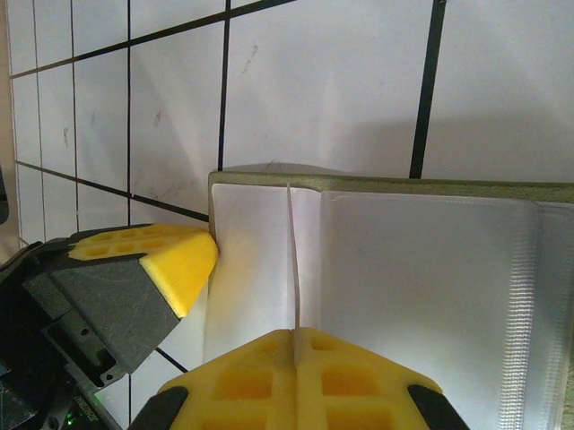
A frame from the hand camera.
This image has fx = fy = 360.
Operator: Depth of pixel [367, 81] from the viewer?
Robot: Roughly 12.2 cm
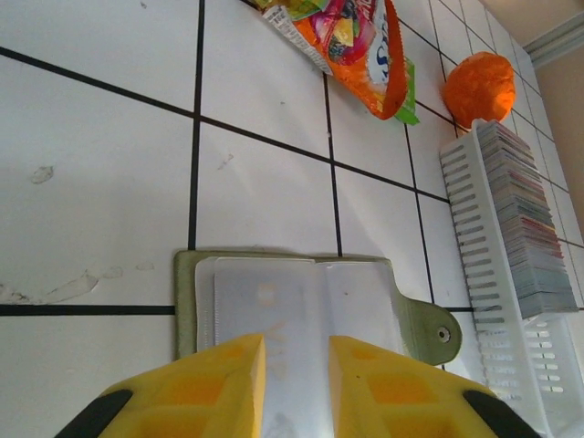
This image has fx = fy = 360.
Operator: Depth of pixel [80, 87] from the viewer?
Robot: Roughly 15.7 cm
